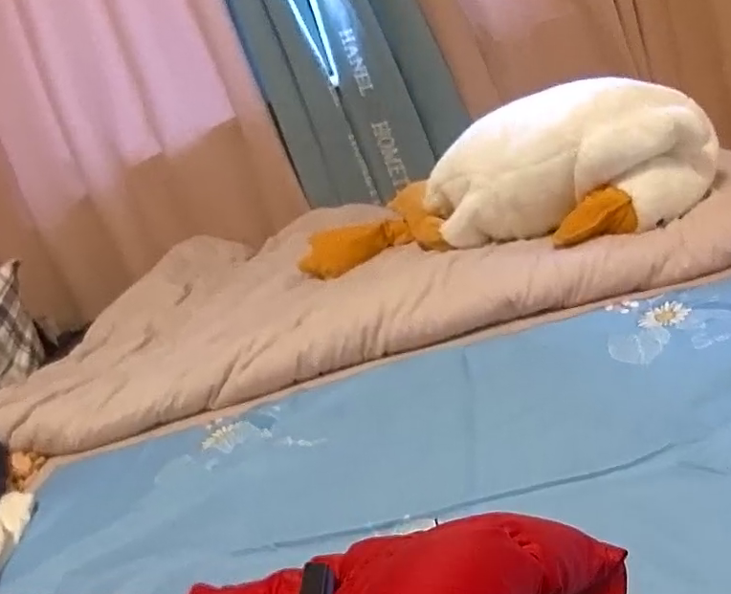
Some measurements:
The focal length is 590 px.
1. Pixel column 366, row 346 — depth in cm? A rough figure will do. Leave out the unit.
81
2. Next, the distance between pixel column 664, row 4 and pixel column 683, row 476. Measure in cm. A rough figure will do. Leave out the unit.
131
3. If I drew a straight line from pixel column 182, row 85 to pixel column 621, row 170, how long would it be in cm? A rough figure will do. Leave out the unit.
115
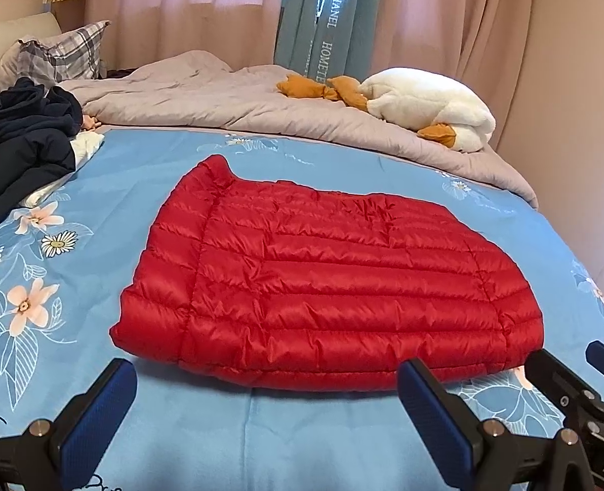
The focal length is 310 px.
4. Pixel column 362, row 382 — depth in cm? A rough figure will do. Leave out the unit.
23
5. Next, the distance between pixel column 258, row 476 and pixel column 225, row 149. Measure in cm. A rough figure will do. Leave out the unit.
62
6. If I drew a straight line from pixel column 353, row 272 to pixel column 393, row 362, how long would it be in cm? A rough figure will do. Leave out the unit.
8
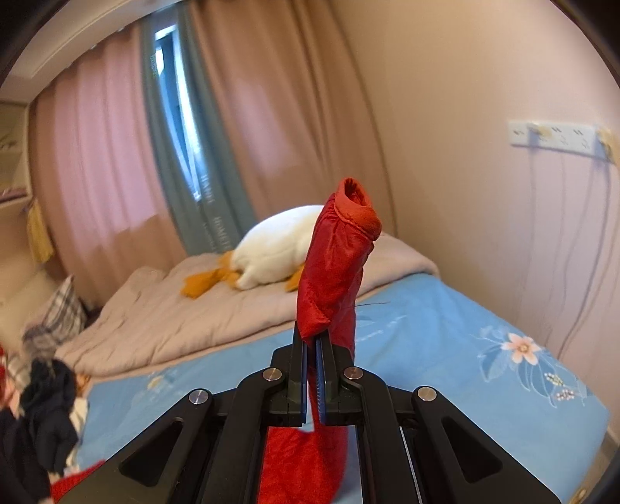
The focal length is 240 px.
7. Pixel column 392, row 335 — depth in cm? A rough figure will do. Leave out the unit.
54
8. Next, the distance between pixel column 479, row 109 and pixel column 484, row 260. Measure in cm. A rough figure will do. Leave out the unit.
63
9. If I drew a straight line from pixel column 375, row 88 to pixel column 208, row 259, how long would it be in cm? A rough figure will do. Leave out the unit.
140
